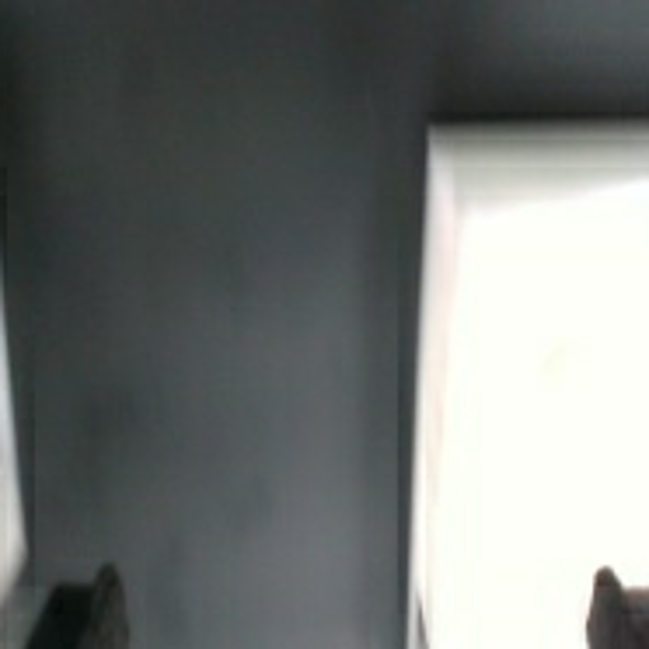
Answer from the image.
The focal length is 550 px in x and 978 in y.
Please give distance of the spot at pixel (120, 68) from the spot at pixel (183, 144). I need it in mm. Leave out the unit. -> 17
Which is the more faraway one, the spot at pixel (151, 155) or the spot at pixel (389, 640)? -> spot at pixel (389, 640)
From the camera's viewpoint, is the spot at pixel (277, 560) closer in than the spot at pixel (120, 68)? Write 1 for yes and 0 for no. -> 0
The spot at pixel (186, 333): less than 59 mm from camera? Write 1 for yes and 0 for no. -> 0
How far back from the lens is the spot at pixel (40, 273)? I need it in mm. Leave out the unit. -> 139
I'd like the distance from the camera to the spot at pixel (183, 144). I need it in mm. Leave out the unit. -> 133
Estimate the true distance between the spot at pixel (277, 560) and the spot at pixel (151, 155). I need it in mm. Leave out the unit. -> 72
